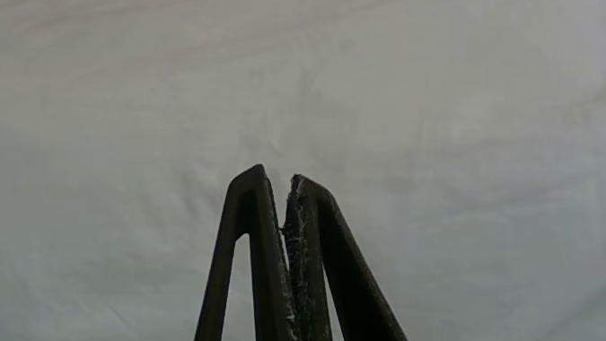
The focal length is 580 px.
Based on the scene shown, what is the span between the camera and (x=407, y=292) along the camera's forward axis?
34.3 cm

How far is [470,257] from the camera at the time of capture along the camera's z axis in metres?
0.35

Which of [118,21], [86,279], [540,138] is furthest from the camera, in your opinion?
[118,21]

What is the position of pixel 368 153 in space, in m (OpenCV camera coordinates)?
(0.040, -0.010, 0.377)

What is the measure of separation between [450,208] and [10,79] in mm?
305

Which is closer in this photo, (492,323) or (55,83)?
(492,323)

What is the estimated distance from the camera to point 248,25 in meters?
0.45

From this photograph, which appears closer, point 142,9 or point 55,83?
point 55,83

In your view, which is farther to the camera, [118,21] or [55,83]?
[118,21]

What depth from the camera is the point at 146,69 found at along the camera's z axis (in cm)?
40.4

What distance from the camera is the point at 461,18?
0.45m

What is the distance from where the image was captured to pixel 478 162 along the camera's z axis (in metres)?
0.38

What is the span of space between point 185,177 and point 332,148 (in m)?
0.10

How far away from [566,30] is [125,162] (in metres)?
0.33

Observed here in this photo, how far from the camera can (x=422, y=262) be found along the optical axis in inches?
13.73

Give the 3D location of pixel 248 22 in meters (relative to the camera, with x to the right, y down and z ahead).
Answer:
(-0.043, -0.110, 0.448)

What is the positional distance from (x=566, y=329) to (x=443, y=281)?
76mm

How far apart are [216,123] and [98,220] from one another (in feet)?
0.32

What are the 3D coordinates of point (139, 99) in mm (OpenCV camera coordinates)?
(-109, -47, 381)

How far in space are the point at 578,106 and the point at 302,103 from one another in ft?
0.58

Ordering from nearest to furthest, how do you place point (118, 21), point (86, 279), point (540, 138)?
point (86, 279) < point (540, 138) < point (118, 21)

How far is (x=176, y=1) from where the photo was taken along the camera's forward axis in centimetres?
47.2

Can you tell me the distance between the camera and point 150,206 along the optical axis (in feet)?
1.12
